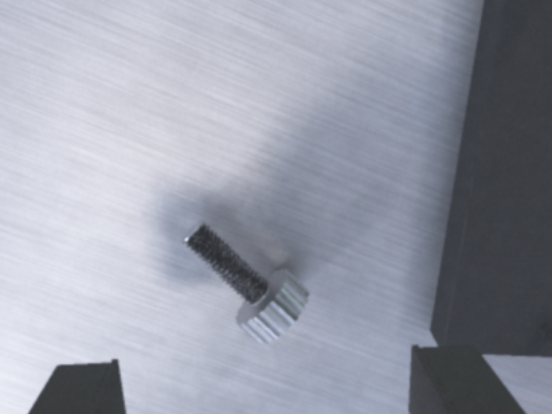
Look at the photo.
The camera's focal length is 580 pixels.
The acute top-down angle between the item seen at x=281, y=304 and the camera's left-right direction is 46 deg.
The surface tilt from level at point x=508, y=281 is 0 deg.
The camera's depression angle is 74 deg.
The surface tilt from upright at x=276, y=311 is 73 deg.
